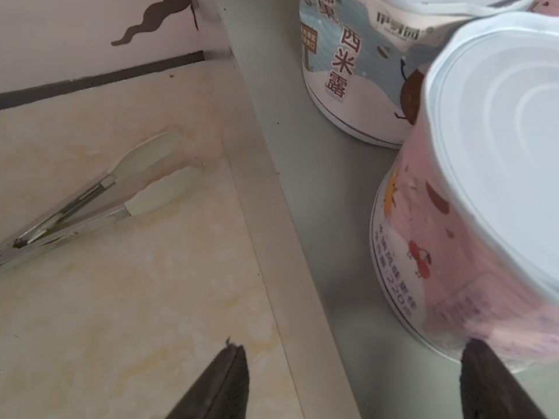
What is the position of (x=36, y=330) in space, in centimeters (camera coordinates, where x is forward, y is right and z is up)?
(46.8, -23.7, -10.8)

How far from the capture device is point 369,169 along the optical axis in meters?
0.139

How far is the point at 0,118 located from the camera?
0.563m

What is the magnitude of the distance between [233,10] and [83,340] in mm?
396

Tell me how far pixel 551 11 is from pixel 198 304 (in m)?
0.427

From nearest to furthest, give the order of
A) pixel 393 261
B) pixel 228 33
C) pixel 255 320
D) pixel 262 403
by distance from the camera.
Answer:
pixel 393 261
pixel 228 33
pixel 262 403
pixel 255 320

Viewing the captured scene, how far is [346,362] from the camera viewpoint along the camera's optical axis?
116 mm

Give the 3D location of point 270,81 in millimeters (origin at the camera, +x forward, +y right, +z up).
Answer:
(154, -3, 49)

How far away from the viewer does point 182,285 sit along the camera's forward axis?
1.574ft

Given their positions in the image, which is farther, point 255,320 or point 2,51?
point 2,51

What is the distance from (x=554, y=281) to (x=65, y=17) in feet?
2.048

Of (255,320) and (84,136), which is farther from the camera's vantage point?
(84,136)

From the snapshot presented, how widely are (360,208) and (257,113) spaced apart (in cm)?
5.2

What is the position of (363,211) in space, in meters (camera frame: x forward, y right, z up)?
(0.133, 0.030, 0.000)

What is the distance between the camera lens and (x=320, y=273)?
0.126 m

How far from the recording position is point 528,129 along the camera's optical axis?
0.074 meters

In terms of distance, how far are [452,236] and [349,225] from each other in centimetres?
5.7

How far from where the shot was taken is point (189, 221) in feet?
1.667

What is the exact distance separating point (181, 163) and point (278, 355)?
0.254 metres

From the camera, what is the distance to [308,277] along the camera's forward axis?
0.427ft

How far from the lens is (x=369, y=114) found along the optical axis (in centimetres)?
13.3

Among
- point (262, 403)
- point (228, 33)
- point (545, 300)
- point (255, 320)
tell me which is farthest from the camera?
point (255, 320)

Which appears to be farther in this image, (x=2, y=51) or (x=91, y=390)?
(x=2, y=51)
